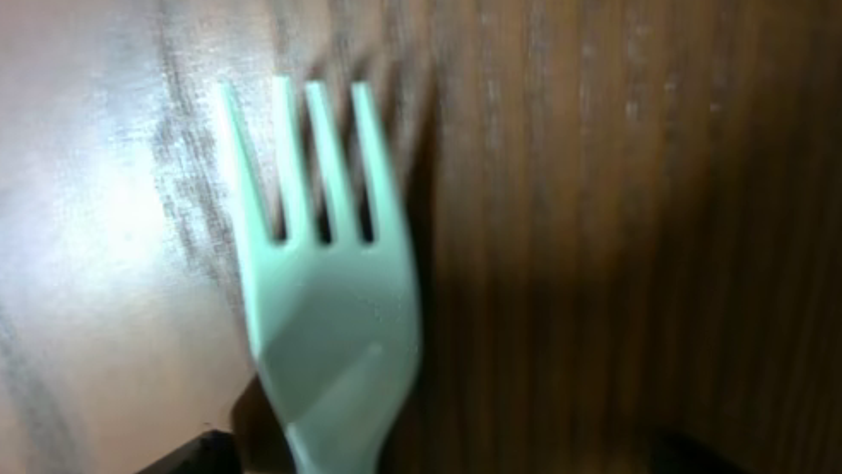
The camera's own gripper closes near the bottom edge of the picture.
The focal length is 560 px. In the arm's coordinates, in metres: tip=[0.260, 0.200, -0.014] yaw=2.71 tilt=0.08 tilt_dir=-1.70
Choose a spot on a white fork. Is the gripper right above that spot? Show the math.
White fork: pixel (327, 291)
Spot straight below the gripper: (435, 456)
Offset right in the picture ≈ -0.016 m
Offset up in the picture ≈ 0.035 m
Picture right, in the arm's axes = (cos(yaw), sin(yaw)) = (cos(2.71), sin(2.71)) = (-0.908, 0.418)
Picture up, in the arm's axes = (-sin(yaw), cos(yaw)) = (-0.418, -0.908)
Move = offset right × picture right + offset up × picture up = -0.016 × (-0.908, 0.418) + 0.035 × (-0.418, -0.908) = (0.000, -0.038) m
Target = tip + move = (0.260, 0.200) + (0.000, -0.038) = (0.260, 0.162) m
Distance to move = √(0.000² + (-0.038)²) = 0.038 m
Lined up (within 0.02 m)? 0.038 ≥ 0.02, so no
